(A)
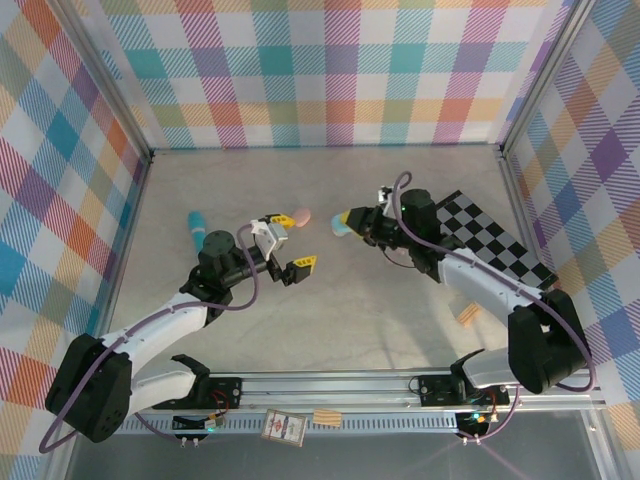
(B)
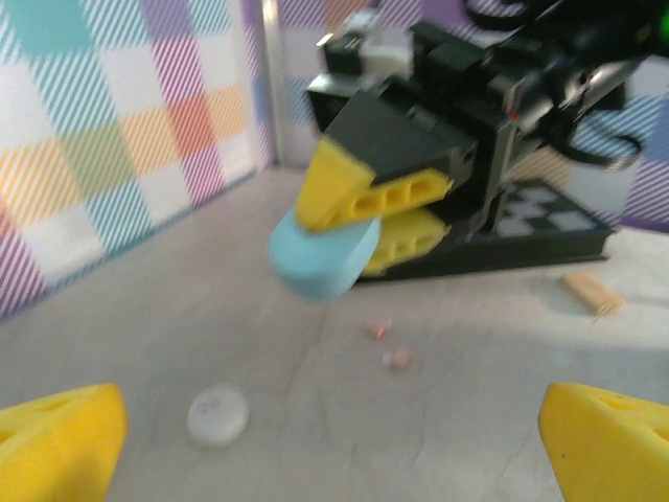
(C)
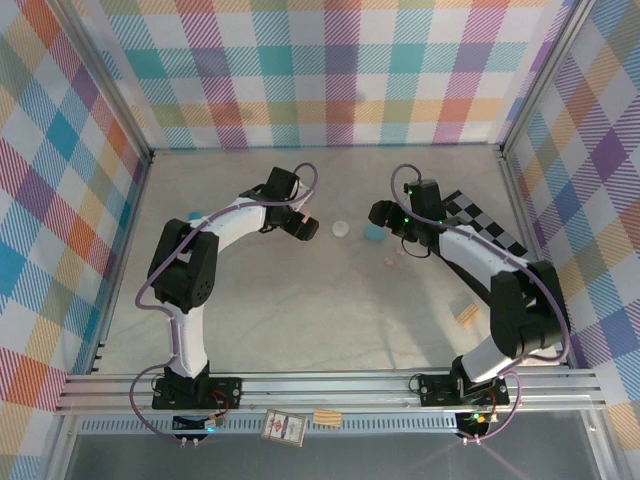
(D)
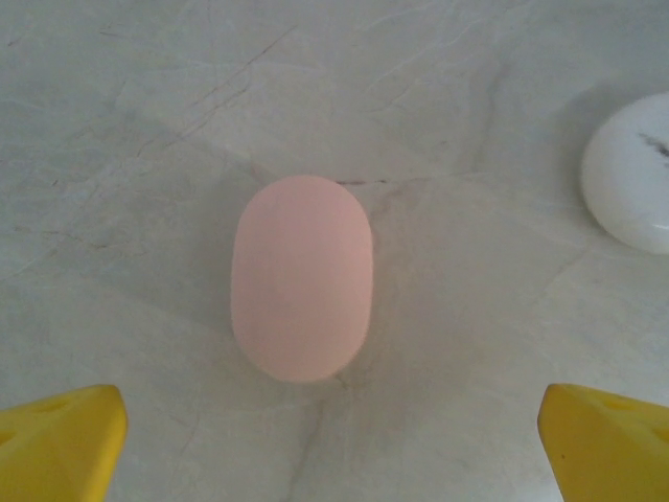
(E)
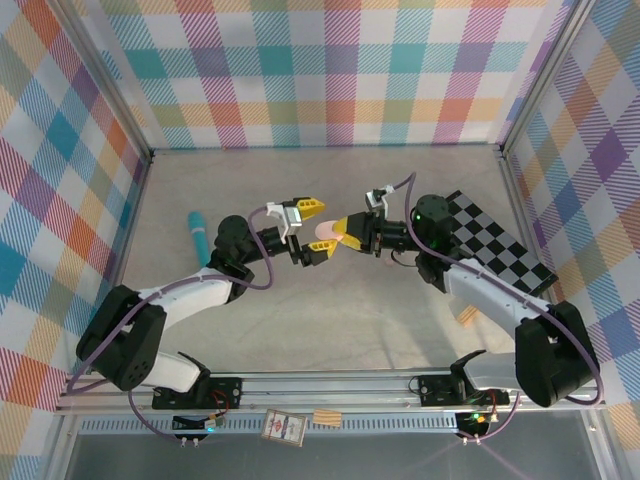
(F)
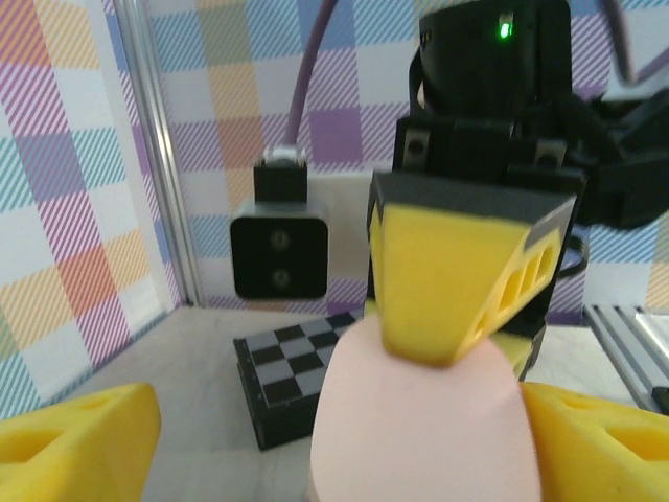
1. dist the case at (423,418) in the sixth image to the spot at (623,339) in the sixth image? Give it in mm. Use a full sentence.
From the case at (423,418) in the sixth image to the spot at (623,339) in the sixth image it is 637 mm.
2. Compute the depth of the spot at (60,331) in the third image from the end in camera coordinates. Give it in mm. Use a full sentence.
Looking through the camera, the spot at (60,331) in the third image from the end is about 144 mm away.
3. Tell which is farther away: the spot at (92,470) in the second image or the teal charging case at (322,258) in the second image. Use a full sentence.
Ranking the spot at (92,470) in the second image and the teal charging case at (322,258) in the second image by depth, the farther comes out as the teal charging case at (322,258) in the second image.
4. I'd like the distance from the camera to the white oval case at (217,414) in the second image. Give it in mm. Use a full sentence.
Along the camera's viewing axis, the white oval case at (217,414) in the second image is 326 mm out.
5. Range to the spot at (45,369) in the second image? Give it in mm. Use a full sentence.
The estimated depth of the spot at (45,369) in the second image from the camera is 402 mm.
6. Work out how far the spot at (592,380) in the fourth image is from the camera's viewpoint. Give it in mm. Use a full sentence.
The spot at (592,380) in the fourth image sits 133 mm from the camera.
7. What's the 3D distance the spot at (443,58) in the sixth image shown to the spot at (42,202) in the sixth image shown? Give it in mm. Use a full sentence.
From the spot at (443,58) in the sixth image shown to the spot at (42,202) in the sixth image shown it is 579 mm.
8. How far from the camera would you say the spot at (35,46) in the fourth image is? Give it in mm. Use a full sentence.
From the lens, the spot at (35,46) in the fourth image is about 154 mm away.
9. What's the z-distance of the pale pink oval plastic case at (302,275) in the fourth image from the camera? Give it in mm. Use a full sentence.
From where the picture was taken, the pale pink oval plastic case at (302,275) in the fourth image is about 116 mm away.
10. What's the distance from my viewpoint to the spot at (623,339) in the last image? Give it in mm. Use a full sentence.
Measured from the camera, the spot at (623,339) in the last image is 566 mm away.
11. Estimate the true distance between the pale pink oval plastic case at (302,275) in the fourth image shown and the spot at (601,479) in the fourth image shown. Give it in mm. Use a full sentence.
The estimated distance from the spot at (601,479) in the fourth image shown to the pale pink oval plastic case at (302,275) in the fourth image shown is 79 mm.
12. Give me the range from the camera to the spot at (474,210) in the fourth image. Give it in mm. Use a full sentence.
The estimated depth of the spot at (474,210) in the fourth image from the camera is 140 mm.
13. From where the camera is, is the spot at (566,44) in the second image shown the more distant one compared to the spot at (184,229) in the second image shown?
No.
